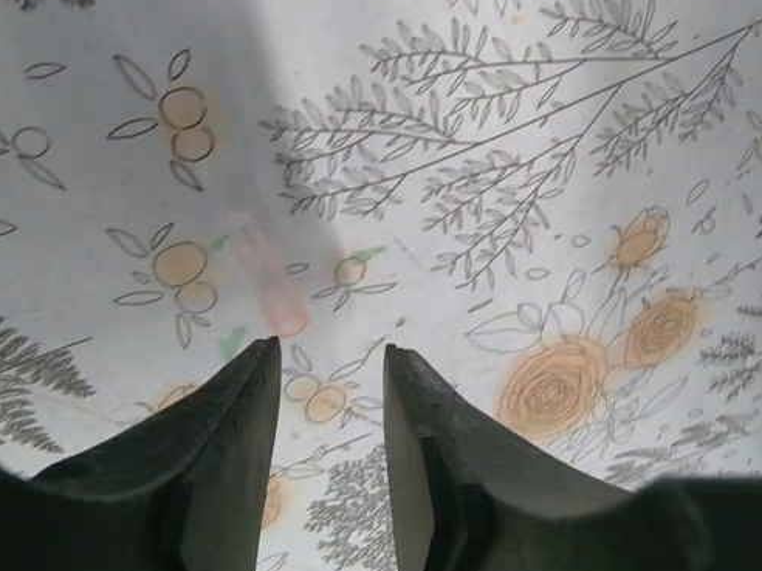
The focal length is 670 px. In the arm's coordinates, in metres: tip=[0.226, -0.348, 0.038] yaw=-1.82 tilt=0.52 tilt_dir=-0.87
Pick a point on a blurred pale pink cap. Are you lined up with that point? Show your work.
Blurred pale pink cap: at (271, 274)
Going straight down, the gripper lands at: (293, 308)
Offset right in the image ≈ -0.006 m
Offset up in the image ≈ 0.010 m
Image right, in the arm's axes = (cos(yaw), sin(yaw)) = (cos(-1.82), sin(-1.82)) = (-0.247, -0.969)
Image up, in the arm's axes = (-sin(yaw), cos(yaw)) = (0.969, -0.247)
Move = offset right × image right + offset up × image up = -0.006 × (-0.247, -0.969) + 0.010 × (0.969, -0.247) = (0.011, 0.003) m
Goal = tip + move = (0.226, -0.348) + (0.011, 0.003) = (0.237, -0.345) m
Distance to move = √(0.011² + 0.003²) = 0.011 m
Lined up (within 0.02 m)? 0.011 < 0.02, so yes
